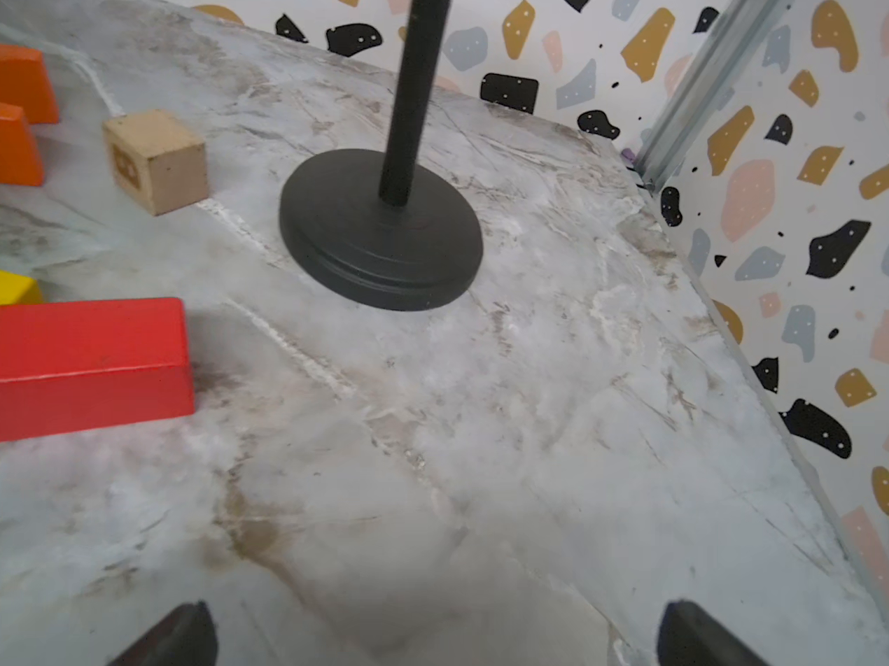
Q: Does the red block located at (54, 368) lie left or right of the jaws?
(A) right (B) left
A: B
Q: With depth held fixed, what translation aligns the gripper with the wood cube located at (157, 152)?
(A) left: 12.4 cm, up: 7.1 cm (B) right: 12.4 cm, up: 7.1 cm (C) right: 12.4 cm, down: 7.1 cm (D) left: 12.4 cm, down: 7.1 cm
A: A
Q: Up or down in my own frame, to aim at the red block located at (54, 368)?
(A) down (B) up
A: B
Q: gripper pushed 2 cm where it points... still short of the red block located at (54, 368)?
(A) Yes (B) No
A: A
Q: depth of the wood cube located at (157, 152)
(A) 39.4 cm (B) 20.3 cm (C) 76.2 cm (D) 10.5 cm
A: B
